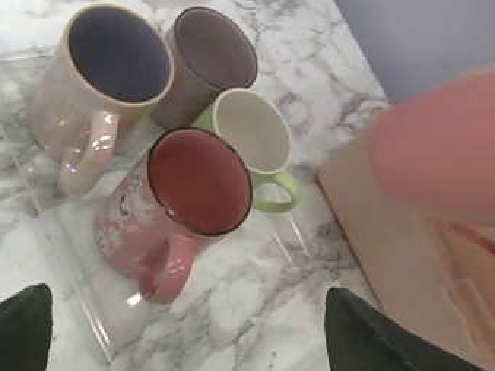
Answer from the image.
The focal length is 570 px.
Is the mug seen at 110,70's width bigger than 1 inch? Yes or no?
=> Yes
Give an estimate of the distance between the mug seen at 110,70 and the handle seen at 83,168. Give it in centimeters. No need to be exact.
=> Somewhere around 9 centimeters.
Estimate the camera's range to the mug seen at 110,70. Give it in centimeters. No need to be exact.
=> Its depth is about 44 centimeters.
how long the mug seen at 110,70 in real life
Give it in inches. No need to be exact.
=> I make the mug seen at 110,70 about 5 inches.
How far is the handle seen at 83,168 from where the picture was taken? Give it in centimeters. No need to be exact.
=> I'd estimate 41 centimeters.
